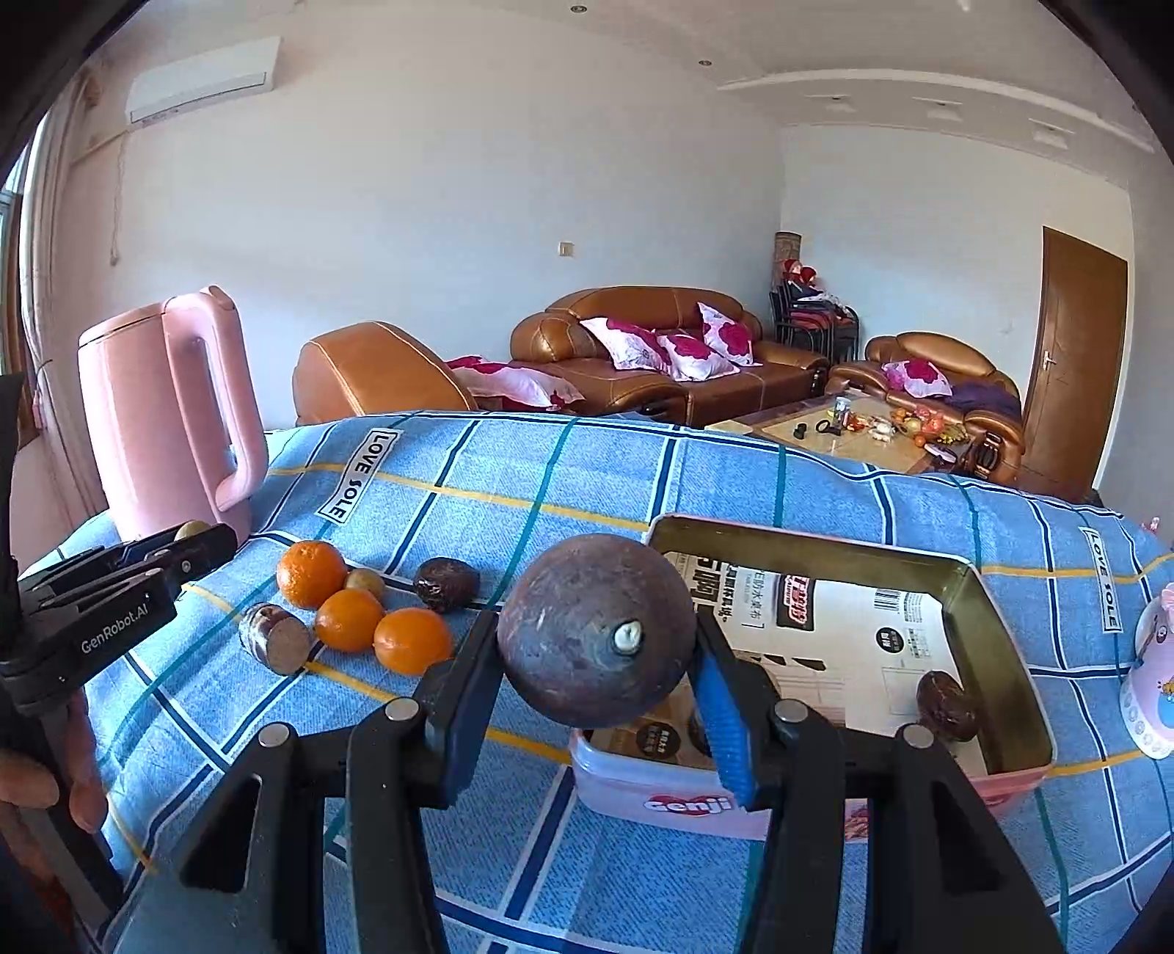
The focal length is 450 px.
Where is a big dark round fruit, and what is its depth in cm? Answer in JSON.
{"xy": [596, 630], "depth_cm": 9.1}
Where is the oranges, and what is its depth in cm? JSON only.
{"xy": [345, 610], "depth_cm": 20.4}
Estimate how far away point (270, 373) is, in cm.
166.2
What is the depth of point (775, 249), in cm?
356.6
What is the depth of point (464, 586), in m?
0.240
